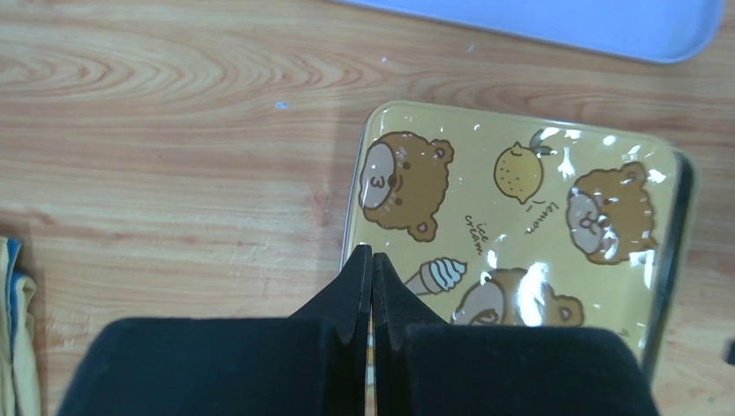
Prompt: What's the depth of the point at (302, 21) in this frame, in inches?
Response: I'd say 11.0 in.

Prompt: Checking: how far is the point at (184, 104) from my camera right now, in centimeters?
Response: It's roughly 28.5 cm from the lens.

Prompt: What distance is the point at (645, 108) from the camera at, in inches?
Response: The point at (645, 108) sits about 11.0 in away.

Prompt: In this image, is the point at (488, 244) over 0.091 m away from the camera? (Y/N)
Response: Y

